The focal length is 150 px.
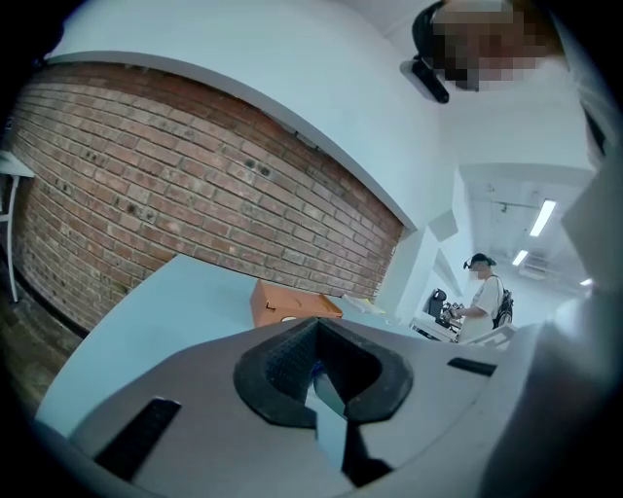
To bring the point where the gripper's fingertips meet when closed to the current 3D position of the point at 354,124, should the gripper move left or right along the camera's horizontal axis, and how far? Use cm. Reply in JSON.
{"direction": "right", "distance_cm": 18.5}

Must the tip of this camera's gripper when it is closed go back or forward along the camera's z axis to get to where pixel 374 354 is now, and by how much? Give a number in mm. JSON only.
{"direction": "back", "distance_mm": 56}

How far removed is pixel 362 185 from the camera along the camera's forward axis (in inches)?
31.59

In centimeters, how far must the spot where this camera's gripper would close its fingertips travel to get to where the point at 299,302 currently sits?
28.9

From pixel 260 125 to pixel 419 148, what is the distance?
3.594 ft

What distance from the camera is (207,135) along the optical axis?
0.415 metres

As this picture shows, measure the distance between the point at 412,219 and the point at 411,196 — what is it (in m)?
0.152

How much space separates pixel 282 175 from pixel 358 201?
45.5cm

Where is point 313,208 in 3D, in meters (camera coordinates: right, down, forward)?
(0.003, -0.188, 0.690)

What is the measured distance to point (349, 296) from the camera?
921 millimetres

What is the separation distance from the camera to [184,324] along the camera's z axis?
0.201 m

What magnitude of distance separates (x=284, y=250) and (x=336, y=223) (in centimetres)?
30.8

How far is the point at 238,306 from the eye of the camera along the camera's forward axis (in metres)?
0.353

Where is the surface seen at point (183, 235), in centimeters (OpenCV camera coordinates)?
(-49.4, -4.5, 45.2)

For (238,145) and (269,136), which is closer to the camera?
(238,145)

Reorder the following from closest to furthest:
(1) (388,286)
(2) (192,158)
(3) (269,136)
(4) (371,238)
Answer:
(2) (192,158) < (3) (269,136) < (4) (371,238) < (1) (388,286)

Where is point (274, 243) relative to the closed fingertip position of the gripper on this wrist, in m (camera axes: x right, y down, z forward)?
(-0.176, -0.071, 0.522)

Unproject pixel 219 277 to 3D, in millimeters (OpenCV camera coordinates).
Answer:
(-325, 104, 454)

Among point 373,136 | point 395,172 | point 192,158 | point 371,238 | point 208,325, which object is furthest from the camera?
point 371,238

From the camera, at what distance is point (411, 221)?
899 mm

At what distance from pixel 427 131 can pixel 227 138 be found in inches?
60.53

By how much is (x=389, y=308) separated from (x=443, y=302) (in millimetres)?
1789

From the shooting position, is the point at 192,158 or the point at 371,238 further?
the point at 371,238

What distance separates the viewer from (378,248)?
967mm

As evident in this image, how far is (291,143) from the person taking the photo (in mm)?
575

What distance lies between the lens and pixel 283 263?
0.668 m
